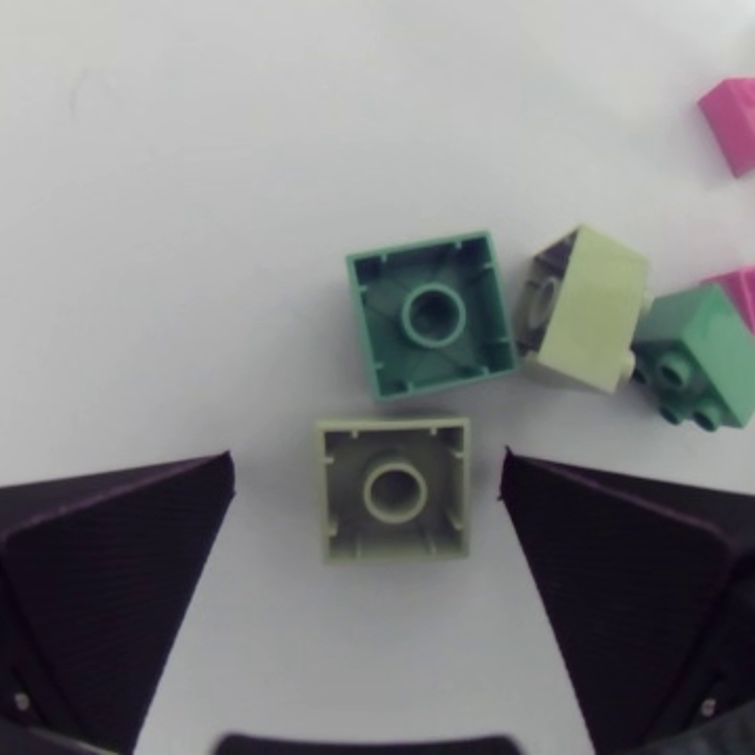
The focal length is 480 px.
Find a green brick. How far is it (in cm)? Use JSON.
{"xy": [435, 315], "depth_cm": 10.2}
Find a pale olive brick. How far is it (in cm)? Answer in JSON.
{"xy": [395, 487], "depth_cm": 10.1}
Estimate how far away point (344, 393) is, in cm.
11.8
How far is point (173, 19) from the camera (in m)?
0.123
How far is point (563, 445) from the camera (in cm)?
11.8
